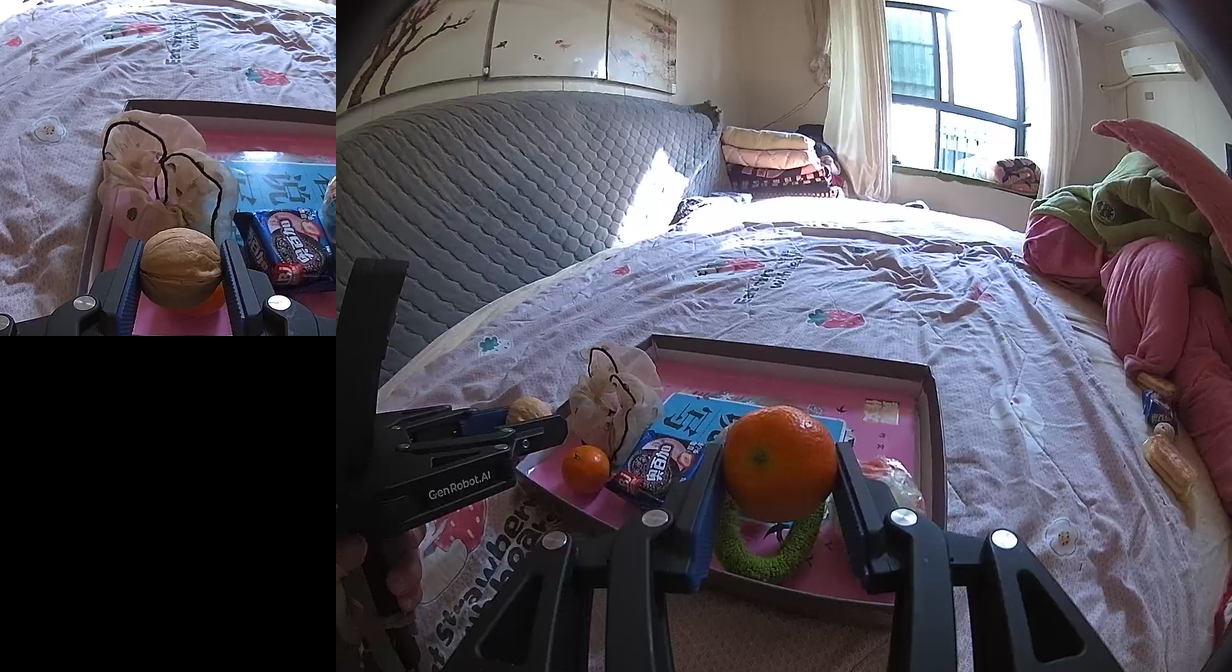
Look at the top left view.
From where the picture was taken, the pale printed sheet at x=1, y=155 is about 23.2 centimeters away.
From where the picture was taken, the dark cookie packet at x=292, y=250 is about 16.4 centimeters away.
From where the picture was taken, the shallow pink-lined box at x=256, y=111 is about 29.8 centimeters away.
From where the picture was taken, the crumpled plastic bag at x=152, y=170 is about 19.3 centimeters away.
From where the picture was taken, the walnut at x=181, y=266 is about 9.9 centimeters away.
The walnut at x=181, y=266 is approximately 3.0 centimeters in width.
